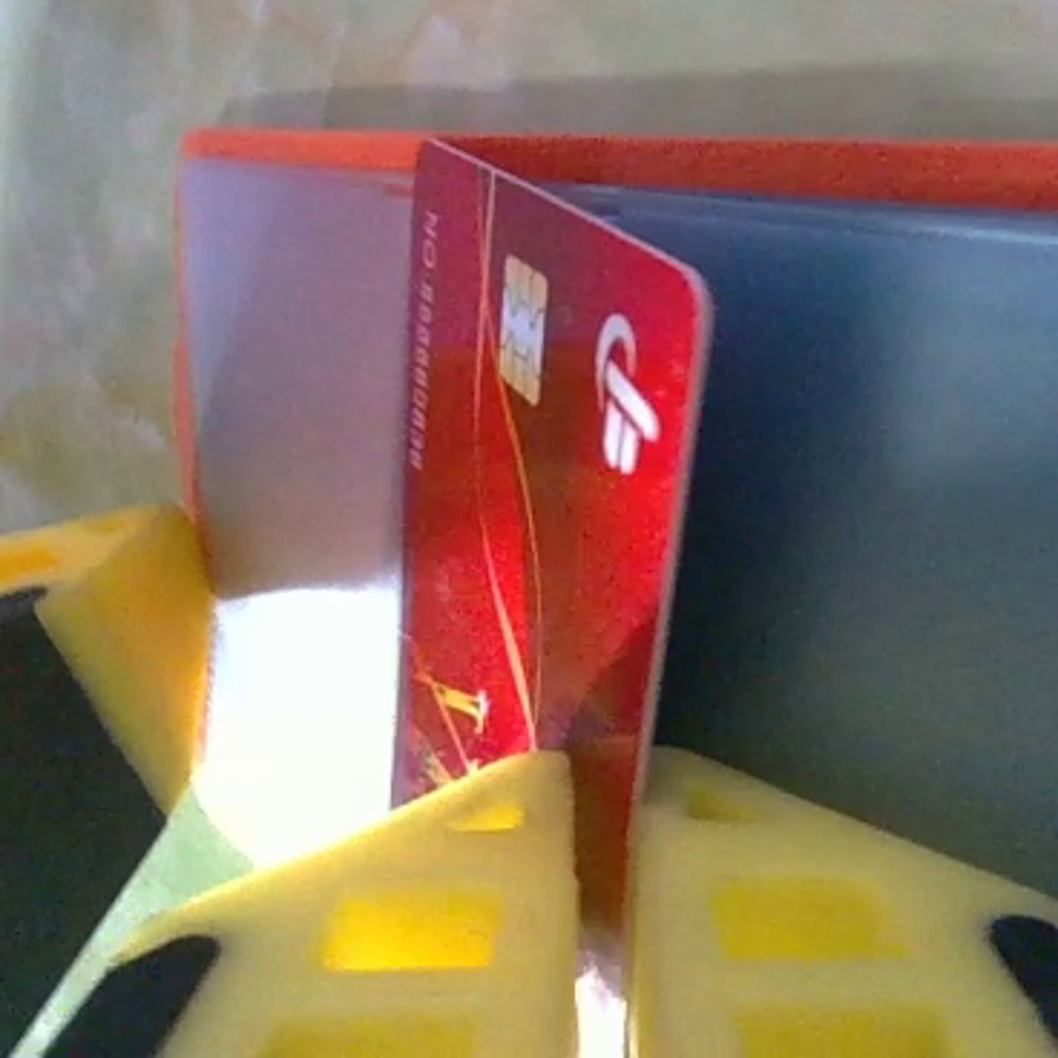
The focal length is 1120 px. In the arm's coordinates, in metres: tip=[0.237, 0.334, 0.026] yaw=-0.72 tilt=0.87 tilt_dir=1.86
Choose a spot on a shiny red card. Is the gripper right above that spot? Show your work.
Shiny red card: pixel (533, 510)
Spot straight below the gripper: (709, 763)
Offset right in the image ≈ -0.003 m
Offset up in the image ≈ 0.025 m
Image right, in the arm's axes = (cos(yaw), sin(yaw)) = (cos(-0.72), sin(-0.72)) = (0.752, -0.659)
Image up, in the arm's axes = (-sin(yaw), cos(yaw)) = (0.659, 0.752)
Move = offset right · image right + offset up · image up = -0.003 · (0.752, -0.659) + 0.025 · (0.659, 0.752) = (0.014, 0.021) m
New position = tip + move = (0.237, 0.334) + (0.014, 0.021) = (0.251, 0.355) m
Distance to move = √(0.014² + 0.021²) = 0.025 m
Lined up (within 0.02 m)? 0.025 ≥ 0.02, so no
